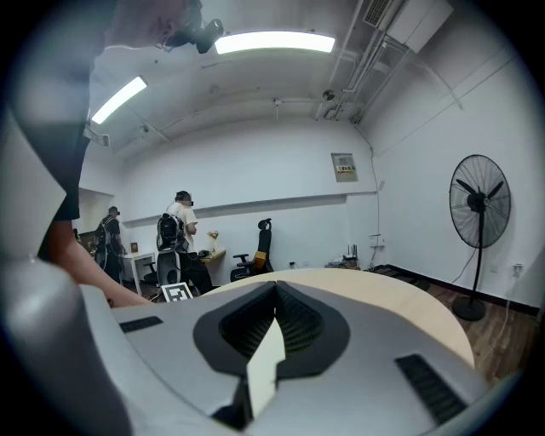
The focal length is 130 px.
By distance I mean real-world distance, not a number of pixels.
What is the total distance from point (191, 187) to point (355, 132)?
331.2 centimetres

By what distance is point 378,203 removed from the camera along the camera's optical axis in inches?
78.60

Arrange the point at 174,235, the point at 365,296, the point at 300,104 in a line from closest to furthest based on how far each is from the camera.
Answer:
the point at 365,296, the point at 174,235, the point at 300,104

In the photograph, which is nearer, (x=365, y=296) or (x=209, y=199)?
(x=365, y=296)

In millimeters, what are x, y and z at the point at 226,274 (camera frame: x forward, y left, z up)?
(2032, 854, -980)

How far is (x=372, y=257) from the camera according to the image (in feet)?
6.367

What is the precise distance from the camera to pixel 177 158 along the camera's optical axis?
200.3cm

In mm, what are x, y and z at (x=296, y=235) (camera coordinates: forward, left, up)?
(2069, -344, -288)

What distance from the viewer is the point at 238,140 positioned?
202.8 cm

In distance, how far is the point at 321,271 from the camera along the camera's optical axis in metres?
0.762

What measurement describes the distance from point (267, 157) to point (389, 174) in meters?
2.074

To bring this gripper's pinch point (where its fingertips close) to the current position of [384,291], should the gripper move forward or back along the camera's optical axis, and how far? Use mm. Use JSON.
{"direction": "forward", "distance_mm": 289}

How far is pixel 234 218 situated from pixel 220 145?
1.344 metres

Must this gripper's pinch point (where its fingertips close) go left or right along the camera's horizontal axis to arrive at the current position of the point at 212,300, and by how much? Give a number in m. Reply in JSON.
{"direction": "left", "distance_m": 0.041}

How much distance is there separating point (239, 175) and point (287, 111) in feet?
4.855

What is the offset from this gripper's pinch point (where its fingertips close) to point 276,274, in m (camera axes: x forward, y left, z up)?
(0.703, -0.011, -0.323)

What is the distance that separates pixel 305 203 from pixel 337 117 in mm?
1911

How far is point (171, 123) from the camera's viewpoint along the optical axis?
61.77 inches

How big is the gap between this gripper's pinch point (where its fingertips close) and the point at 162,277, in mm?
1625

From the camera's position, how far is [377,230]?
1.961 m

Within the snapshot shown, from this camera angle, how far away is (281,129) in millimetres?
2047

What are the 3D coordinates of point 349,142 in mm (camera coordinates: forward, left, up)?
(2050, -1406, 1435)

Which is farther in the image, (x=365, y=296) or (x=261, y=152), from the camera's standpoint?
(x=261, y=152)

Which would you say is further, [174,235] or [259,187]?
[259,187]

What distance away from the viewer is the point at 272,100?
5.240ft

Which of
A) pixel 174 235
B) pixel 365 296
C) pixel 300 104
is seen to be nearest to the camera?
pixel 365 296

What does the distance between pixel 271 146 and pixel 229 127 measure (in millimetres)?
915
